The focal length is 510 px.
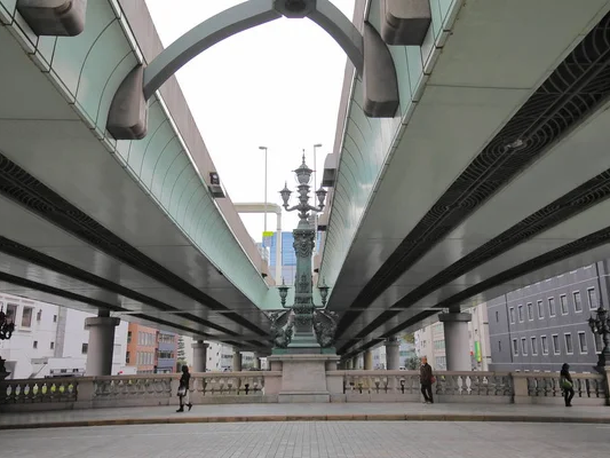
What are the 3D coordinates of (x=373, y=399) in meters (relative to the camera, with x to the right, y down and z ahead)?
(2.36, 5.85, 17.44)

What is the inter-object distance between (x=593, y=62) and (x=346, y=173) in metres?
8.57

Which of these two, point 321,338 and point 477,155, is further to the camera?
point 321,338

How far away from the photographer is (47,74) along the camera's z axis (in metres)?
6.26

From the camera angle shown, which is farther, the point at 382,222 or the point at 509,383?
the point at 509,383

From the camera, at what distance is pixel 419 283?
24000mm

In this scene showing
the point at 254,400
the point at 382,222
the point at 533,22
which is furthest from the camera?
the point at 254,400

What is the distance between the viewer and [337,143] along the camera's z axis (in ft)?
46.6

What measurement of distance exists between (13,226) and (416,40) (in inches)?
478

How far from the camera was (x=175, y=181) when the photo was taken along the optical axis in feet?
44.4

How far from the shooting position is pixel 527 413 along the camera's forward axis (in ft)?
46.7

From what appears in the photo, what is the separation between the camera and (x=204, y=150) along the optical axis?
50.9 ft

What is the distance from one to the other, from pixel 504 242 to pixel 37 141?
46.0 ft

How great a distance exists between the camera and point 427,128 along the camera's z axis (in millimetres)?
8144

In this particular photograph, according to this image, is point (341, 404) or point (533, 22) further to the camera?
point (341, 404)

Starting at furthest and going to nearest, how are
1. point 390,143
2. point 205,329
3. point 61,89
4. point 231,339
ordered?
1. point 231,339
2. point 205,329
3. point 390,143
4. point 61,89

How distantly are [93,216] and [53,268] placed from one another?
8179 mm

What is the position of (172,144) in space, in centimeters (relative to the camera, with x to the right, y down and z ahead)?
(-314, -199, 1206)

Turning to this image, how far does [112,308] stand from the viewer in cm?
3146

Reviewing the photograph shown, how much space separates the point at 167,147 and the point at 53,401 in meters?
11.8

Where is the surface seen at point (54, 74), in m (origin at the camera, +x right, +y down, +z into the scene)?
(-3.11, -1.91, 6.35)

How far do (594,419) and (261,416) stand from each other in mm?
8973

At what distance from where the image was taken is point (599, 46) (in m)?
6.28
